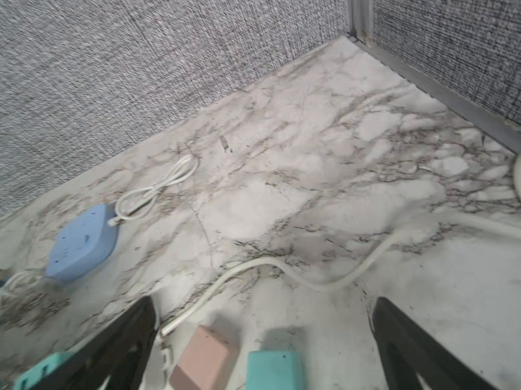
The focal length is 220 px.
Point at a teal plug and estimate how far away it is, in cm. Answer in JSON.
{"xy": [275, 368], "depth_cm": 16.9}
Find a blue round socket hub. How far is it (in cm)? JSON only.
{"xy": [86, 239], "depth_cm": 33.6}
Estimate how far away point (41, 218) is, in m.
0.502
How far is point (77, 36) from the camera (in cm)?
37.6
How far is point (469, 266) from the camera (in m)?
0.179
